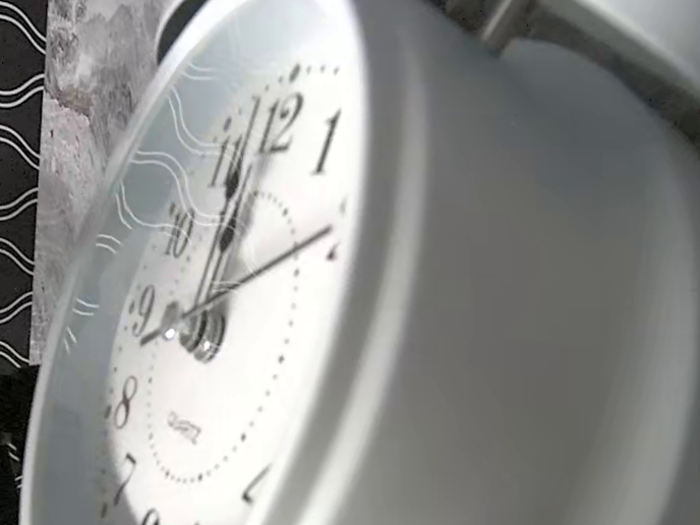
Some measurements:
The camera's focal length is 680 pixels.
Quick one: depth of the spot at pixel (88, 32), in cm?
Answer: About 38.1 centimeters.
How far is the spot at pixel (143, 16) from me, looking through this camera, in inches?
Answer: About 12.0 inches.
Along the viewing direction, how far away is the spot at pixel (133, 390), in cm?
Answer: Its depth is about 11.9 centimeters.
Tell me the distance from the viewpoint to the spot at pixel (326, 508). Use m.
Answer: Depth: 0.062 meters.
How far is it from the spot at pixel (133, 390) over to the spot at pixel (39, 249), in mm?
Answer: Around 401 millimeters.
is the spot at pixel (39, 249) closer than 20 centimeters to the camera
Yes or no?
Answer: No.
